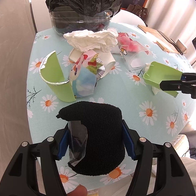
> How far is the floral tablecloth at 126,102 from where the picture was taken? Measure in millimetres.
about 204 millimetres
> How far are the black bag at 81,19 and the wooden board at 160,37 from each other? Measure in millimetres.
about 514 millimetres
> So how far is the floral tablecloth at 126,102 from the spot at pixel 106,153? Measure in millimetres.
about 145 millimetres
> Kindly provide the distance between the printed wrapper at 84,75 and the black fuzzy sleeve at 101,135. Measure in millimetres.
about 102 millimetres
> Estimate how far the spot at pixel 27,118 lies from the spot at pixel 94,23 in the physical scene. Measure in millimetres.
about 590 millimetres
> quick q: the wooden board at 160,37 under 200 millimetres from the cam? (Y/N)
N
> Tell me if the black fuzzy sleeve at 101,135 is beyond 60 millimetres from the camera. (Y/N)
Y
